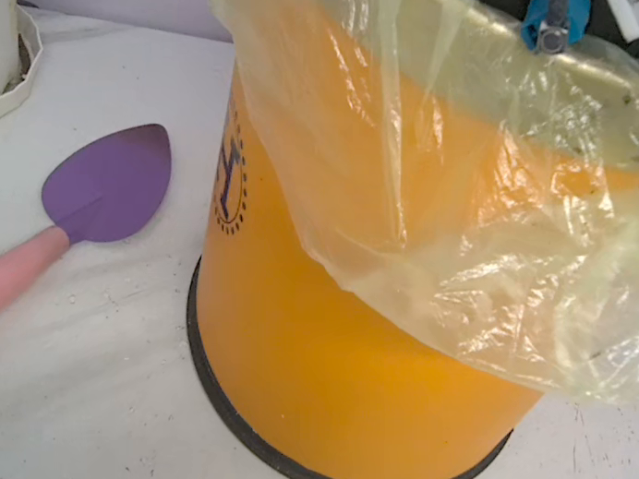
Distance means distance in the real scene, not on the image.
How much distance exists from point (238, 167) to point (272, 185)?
3.2 centimetres

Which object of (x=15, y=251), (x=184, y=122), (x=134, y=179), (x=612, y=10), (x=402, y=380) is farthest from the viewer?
(x=184, y=122)

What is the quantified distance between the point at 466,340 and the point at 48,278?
11.34 inches

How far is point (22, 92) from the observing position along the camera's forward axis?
1.530 feet

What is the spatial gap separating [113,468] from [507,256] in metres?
0.244

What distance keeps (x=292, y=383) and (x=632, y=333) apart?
0.554 feet

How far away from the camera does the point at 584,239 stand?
0.550ft

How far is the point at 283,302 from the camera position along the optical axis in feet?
0.900

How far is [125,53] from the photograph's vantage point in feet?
1.768

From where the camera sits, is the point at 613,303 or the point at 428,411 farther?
the point at 428,411

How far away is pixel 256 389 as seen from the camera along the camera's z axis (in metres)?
0.328

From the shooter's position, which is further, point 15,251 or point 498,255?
point 15,251

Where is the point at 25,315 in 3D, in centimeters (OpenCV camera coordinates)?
(-16.5, 4.1, 37.0)

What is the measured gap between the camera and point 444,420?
0.291 meters

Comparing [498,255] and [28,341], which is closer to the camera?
[498,255]

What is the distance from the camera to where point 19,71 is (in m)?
0.480

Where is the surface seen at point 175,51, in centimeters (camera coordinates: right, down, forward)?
(-12.2, -15.3, 55.9)

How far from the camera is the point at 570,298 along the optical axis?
0.572 ft

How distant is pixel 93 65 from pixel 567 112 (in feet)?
1.467

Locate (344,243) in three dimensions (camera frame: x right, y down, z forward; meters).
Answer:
(0.009, 0.001, 0.201)

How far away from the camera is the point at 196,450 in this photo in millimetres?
343

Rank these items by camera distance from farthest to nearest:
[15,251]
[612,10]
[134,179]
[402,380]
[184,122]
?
[184,122]
[134,179]
[15,251]
[402,380]
[612,10]

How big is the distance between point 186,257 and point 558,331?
29.0 centimetres
